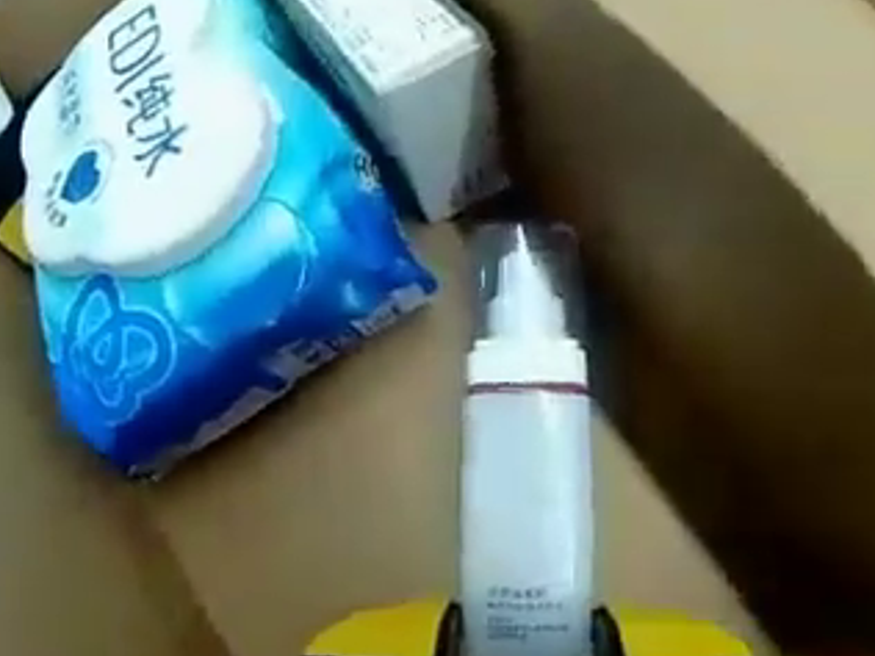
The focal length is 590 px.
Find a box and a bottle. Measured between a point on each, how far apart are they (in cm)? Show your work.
Box: at (826, 278), depth ≈ 7.4 cm
Bottle: at (521, 471), depth ≈ 12.1 cm
Difference in the image plane ≈ 5.6 cm
Depth difference = 12.1 − 7.4 = 4.7 cm
Distance = √(difference in the image plane² + depth difference²) = √(5.6² + 4.7²) = 7.3 cm
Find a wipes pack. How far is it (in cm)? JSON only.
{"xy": [206, 225], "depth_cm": 10.3}
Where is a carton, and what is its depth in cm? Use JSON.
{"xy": [369, 15], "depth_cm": 11.1}
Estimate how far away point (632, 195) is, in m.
0.108
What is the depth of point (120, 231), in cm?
10.3
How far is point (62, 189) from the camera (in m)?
0.108
